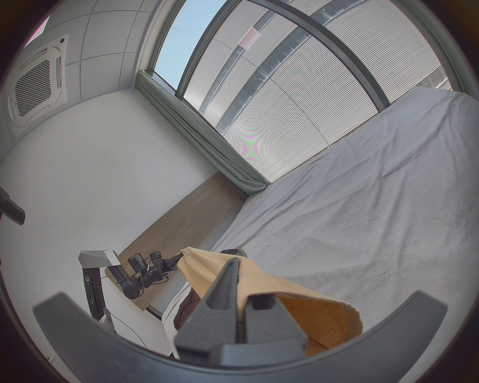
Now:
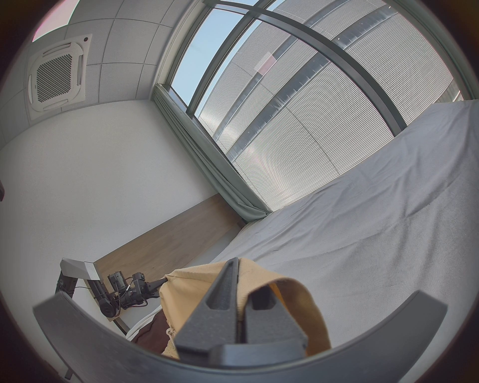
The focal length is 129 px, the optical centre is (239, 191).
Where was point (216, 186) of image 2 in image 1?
[216, 164]
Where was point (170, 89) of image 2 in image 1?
[153, 74]
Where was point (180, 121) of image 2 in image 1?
[171, 105]
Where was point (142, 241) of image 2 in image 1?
[158, 226]
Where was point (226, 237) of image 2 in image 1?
[233, 211]
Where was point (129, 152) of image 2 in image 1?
[125, 145]
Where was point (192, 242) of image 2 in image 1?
[203, 219]
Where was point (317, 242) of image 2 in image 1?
[317, 200]
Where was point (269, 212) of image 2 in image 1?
[269, 184]
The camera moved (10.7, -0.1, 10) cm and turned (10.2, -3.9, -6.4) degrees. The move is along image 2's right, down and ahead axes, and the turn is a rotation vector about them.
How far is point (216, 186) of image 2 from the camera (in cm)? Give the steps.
In image 1: (216, 164)
Lens distortion: small
Corrected for the turn = (216, 164) rotated by (-10.2, 3.9, 6.4) degrees = (227, 186)
Shift in x = 227 - 216 = 11 px
Pixels from centre = 227 - 239 = -12 px
Depth = (focal length · move right - pixels from centre · move ahead) / shift = (129 · 10.7 - (-12) · 10) / 11 = (1380.3 - (-120)) / 11 = 1500.3 / 11 = 136.4 cm
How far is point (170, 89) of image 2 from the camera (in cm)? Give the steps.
In image 1: (153, 74)
Lens distortion: too large to triangulate
Estimated depth ≈ 162.0 cm
